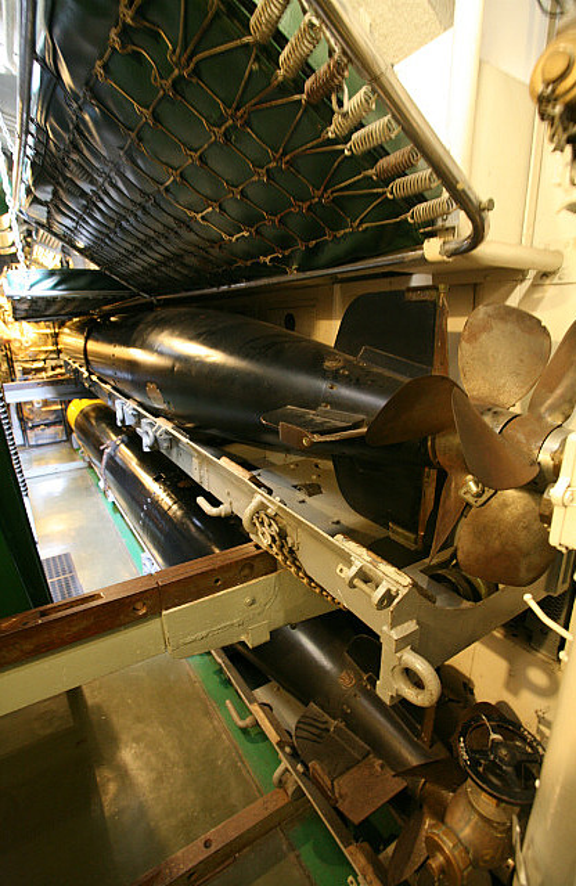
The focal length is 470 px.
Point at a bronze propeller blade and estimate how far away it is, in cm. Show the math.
Location: (504, 540)
Edges: (479, 577), (536, 494)
Size in the image = √((536 − 479)² + (577 − 494)²) = 101 px
True size ≈ 15.1 cm
Depth = focal length × true size ÷ size in the image = 470 × 15.1 ÷ 101 = 70.3 cm
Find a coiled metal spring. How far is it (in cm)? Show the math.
Location: (299, 46)
Edges: (283, 76), (316, 18)
Size in the image = √((316 − 283)² + (76 − 18)²) = 67 px
True size ≈ 9.9 cm
Depth = focal length × true size ÷ size in the image = 470 × 9.9 ÷ 67 = 69.4 cm
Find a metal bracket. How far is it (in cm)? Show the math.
Location: (240, 615)
Edges: (165, 636), (321, 597)
Size in the image = √((321 − 165)² + (636 − 597)²) = 161 px
True size ≈ 31.2 cm
Depth = focal length × true size ÷ size in the image = 470 × 31.2 ÷ 161 = 91.1 cm
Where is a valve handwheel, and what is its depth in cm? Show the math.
Location: (500, 757)
Edges: (470, 720), (533, 798)
Size in the image = √((533 − 470)² + (798 − 720)²) = 100 px
True size ≈ 17.4 cm
Depth = focal length × true size ÷ size in the image = 470 × 17.4 ÷ 100 = 81.8 cm
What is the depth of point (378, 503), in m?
1.018
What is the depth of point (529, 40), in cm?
93.4
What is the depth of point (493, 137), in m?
0.908
